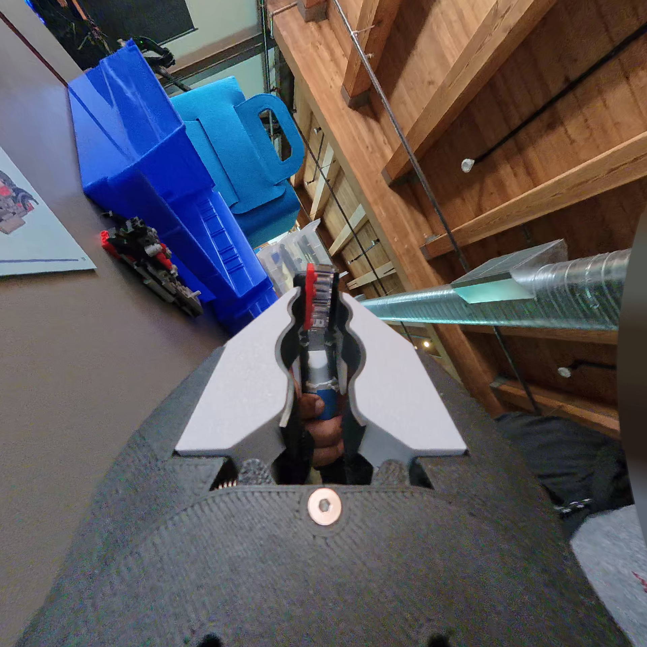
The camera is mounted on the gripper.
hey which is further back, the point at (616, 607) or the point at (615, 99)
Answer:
the point at (615, 99)
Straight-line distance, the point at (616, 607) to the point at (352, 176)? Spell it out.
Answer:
four hundred fifty-one centimetres
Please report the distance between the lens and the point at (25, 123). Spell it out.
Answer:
twenty centimetres
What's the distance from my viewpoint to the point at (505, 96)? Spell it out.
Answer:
two hundred thirty-three centimetres
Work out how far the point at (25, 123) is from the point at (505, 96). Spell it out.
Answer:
three hundred thirty centimetres
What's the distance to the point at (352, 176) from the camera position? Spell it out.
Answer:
four hundred one centimetres
